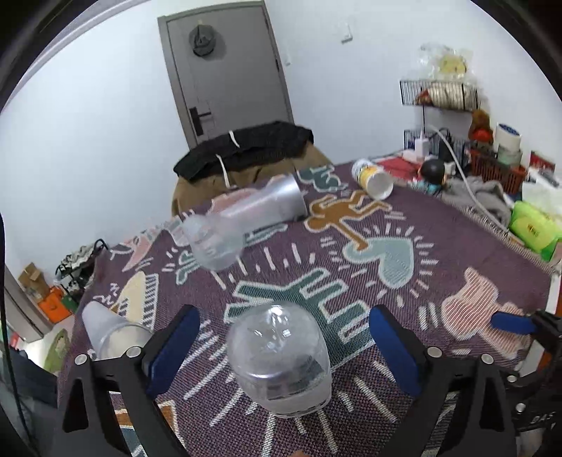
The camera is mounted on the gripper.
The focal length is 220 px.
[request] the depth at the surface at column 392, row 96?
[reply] 70.6 cm or so.
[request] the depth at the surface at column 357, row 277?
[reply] 26.7 cm or so.
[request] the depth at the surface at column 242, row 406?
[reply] 16.2 cm or so.
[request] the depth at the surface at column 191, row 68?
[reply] 108.9 cm or so.
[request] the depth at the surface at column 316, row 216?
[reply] 40.7 cm or so.
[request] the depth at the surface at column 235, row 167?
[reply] 67.2 cm or so.
